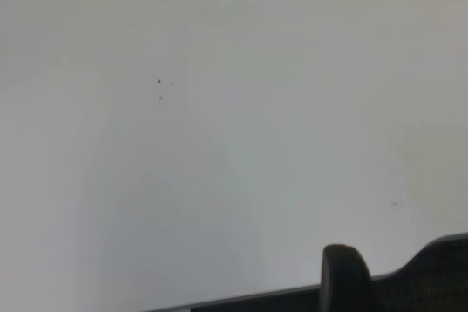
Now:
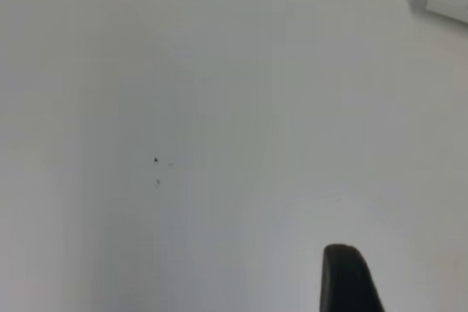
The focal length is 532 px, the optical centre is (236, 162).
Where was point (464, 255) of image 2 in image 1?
[436, 149]
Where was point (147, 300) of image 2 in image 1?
[154, 193]
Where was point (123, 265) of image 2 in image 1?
[133, 165]
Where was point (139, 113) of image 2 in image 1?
[148, 46]
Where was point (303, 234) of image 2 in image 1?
[292, 137]
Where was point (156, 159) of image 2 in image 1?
[159, 81]
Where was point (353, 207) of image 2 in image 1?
[336, 114]
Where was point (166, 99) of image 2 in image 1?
[171, 34]
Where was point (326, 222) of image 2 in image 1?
[313, 127]
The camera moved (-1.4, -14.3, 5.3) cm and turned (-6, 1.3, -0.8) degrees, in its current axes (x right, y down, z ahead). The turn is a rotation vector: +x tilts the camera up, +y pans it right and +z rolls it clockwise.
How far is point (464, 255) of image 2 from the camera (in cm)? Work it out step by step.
Same point in image 1: (436, 149)
Lens distortion: small
Corrected for the turn = (436, 149) rotated by (6, -1.3, 0.8) degrees = (424, 96)
Parallax in y = 96 - 255 = -159 px
Pixels from centre = 96 - 162 = -66 px
Depth = (focal length · move down - pixels from centre · move ahead) / parallax = (532 · (-14.3) - (-66) · 5.3) / (-159) = (-7607.6 - (-349.8)) / (-159) = -7257.8 / (-159) = 45.6 cm
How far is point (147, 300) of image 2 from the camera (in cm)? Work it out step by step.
Same point in image 1: (154, 193)
Lens distortion: small
Corrected for the turn = (154, 193) rotated by (6, -1.3, 0.8) degrees = (142, 136)
Parallax in y = 136 - 300 = -164 px
Pixels from centre = 136 - 162 = -26 px
Depth = (focal length · move down - pixels from centre · move ahead) / parallax = (532 · (-14.3) - (-26) · 5.3) / (-164) = (-7607.6 - (-137.8)) / (-164) = -7469.8 / (-164) = 45.5 cm
